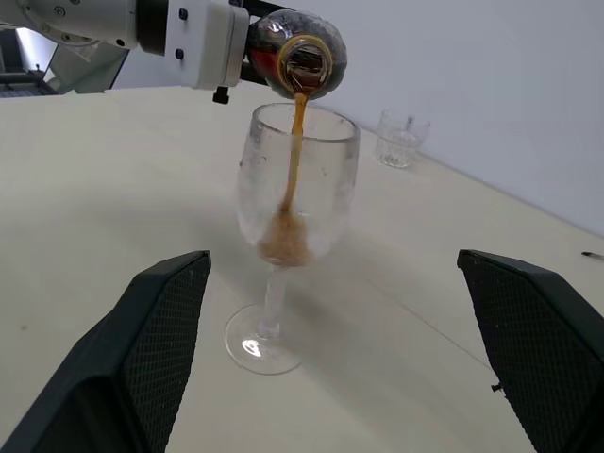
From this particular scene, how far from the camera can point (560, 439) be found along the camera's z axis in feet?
0.215

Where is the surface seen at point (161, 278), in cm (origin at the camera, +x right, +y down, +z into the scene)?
(-2.7, 1.0, 7.5)

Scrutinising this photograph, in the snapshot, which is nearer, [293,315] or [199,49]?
[199,49]

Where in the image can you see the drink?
[294, 142]

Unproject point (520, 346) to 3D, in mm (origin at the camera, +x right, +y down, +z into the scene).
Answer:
(47, 25, 77)

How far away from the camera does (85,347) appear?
0.198 feet

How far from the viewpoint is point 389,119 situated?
0.688m

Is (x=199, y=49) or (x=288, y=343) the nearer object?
(x=199, y=49)

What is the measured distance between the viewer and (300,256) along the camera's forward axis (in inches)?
8.91

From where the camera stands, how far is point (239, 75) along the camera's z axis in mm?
228

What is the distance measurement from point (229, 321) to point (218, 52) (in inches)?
7.86

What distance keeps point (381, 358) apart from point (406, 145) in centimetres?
44.9

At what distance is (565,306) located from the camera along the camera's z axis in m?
0.067

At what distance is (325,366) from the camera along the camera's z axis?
0.288 m

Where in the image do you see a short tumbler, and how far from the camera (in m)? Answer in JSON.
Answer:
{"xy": [400, 138], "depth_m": 0.662}

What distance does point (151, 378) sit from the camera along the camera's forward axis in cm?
6.6

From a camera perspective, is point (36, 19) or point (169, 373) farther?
point (36, 19)

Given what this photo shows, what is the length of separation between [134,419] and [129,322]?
0.052 ft

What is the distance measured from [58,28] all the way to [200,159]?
1.016 feet
